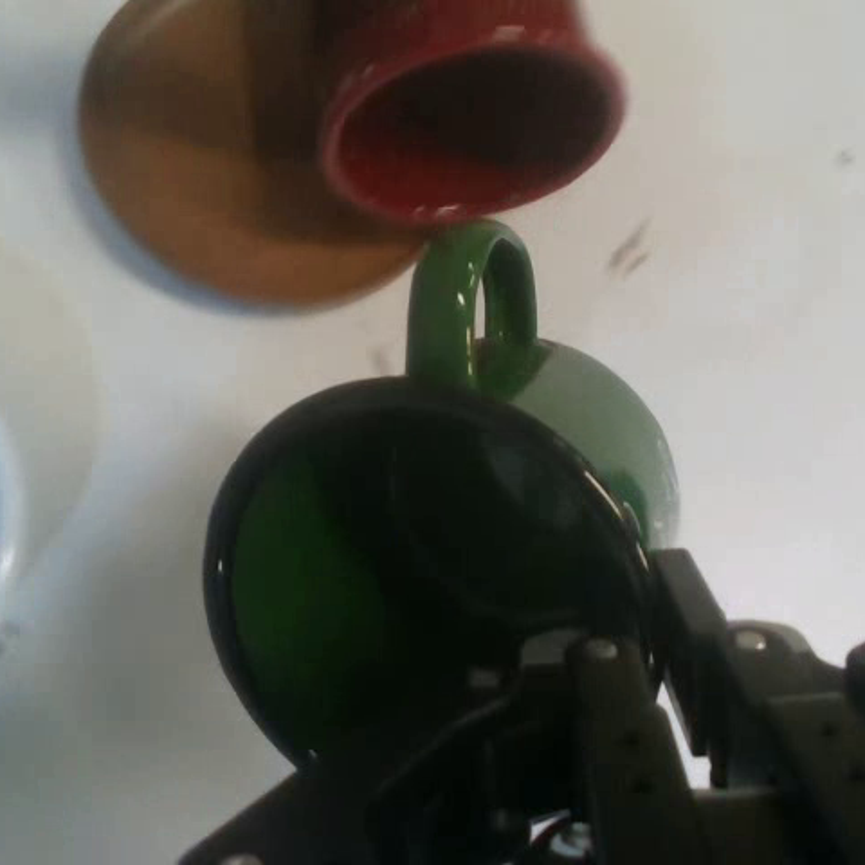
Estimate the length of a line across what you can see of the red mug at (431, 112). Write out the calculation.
True size: about 9.4 cm
Edges: (325, 112), (624, 112)
Size in pixels = 624 - 325 = 299 px
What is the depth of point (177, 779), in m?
0.378
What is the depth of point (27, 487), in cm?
39.4
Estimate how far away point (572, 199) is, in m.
0.441
